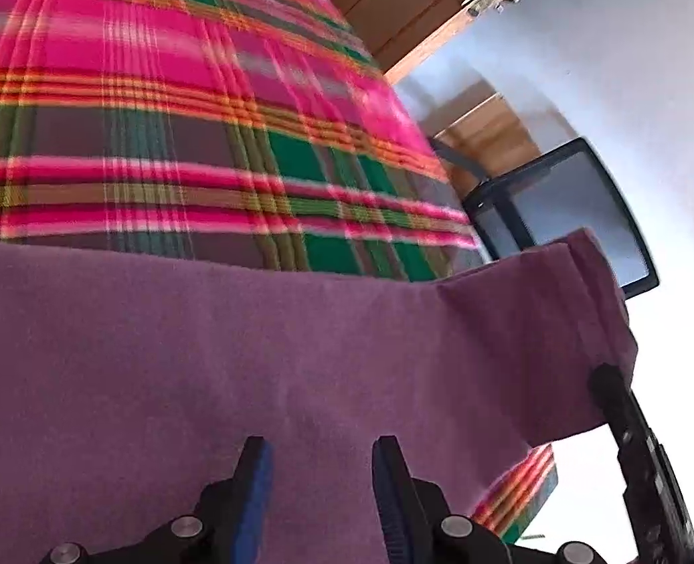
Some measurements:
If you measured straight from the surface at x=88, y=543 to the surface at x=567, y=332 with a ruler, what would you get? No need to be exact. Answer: 23 centimetres
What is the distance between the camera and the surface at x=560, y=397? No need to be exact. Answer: 21 centimetres
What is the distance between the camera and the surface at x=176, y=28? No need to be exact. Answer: 23 centimetres
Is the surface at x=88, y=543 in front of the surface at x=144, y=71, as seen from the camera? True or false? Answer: True
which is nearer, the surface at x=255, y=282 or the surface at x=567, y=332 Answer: The surface at x=255, y=282
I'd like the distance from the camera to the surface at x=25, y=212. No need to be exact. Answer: 12 centimetres
